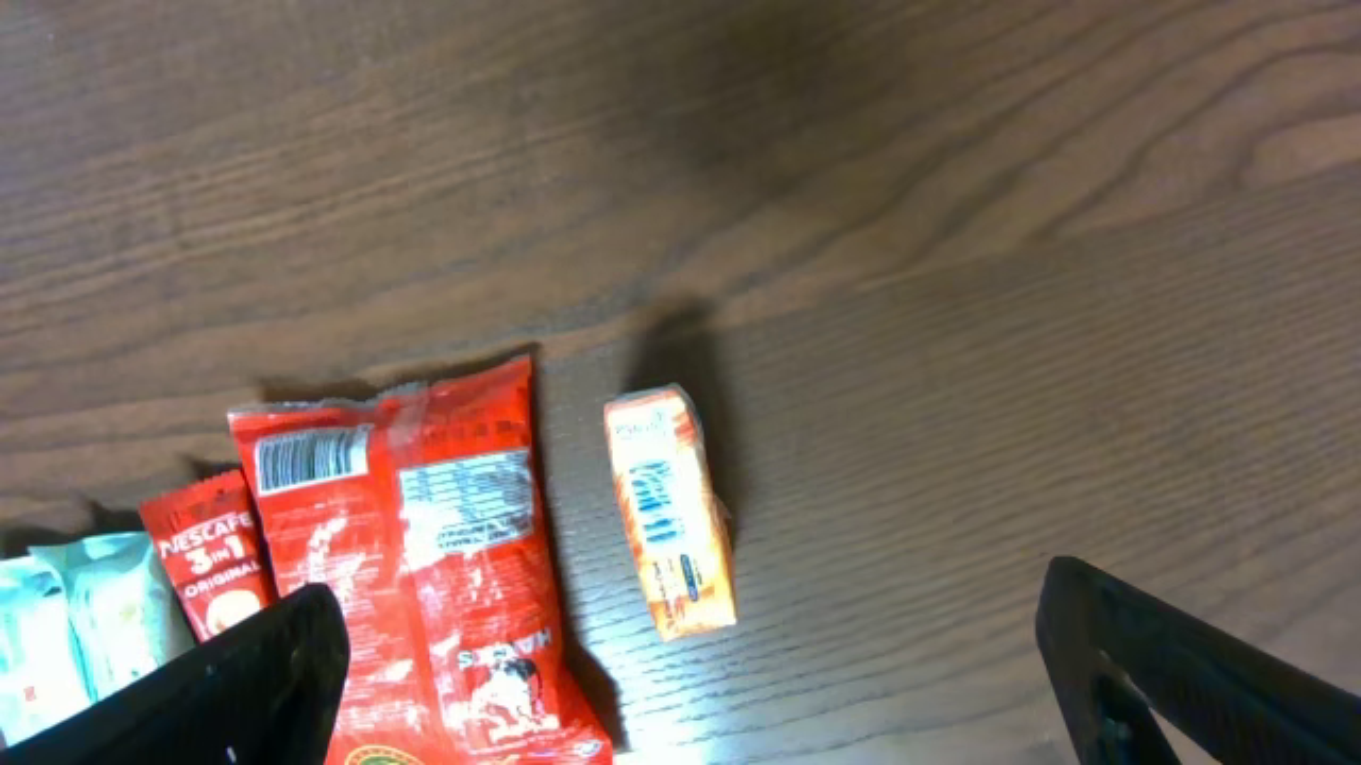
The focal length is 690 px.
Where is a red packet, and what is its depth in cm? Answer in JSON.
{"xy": [200, 521], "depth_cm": 24.9}
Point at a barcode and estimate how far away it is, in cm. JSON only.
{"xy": [305, 457], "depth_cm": 23.7}
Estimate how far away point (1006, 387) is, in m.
0.253
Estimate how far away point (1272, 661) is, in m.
0.065
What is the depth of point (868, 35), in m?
0.253
